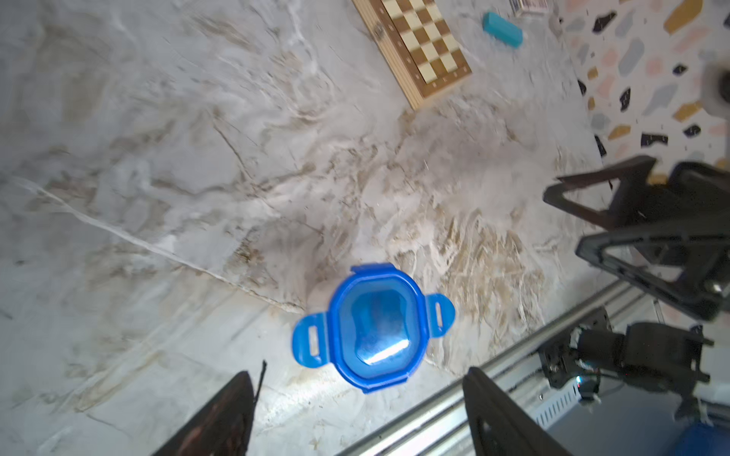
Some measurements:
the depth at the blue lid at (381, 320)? 7.7 inches.
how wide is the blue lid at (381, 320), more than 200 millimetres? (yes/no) No.
